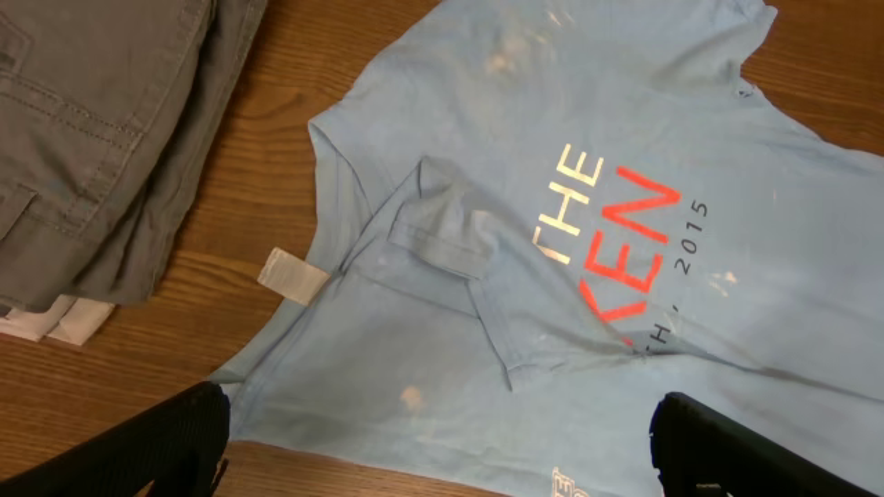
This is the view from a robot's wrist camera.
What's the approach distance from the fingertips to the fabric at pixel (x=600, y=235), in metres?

About 0.236 metres, forward only.

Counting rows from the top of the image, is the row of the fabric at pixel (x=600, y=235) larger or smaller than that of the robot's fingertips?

The row number is smaller for the fabric at pixel (x=600, y=235).

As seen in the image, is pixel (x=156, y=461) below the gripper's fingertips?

Yes.

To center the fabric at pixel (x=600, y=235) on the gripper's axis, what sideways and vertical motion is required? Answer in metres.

Shift 0.117 metres to the right and 0.066 metres down.

